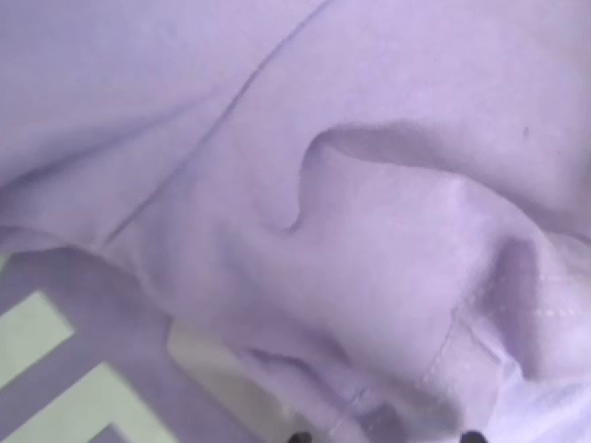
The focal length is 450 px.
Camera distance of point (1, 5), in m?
0.086 m.
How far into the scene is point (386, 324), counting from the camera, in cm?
9.3 cm.
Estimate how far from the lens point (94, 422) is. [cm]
9.8 cm.
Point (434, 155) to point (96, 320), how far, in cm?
7.8 cm.
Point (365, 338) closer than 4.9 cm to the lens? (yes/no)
No.
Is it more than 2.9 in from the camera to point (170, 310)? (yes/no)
Yes.
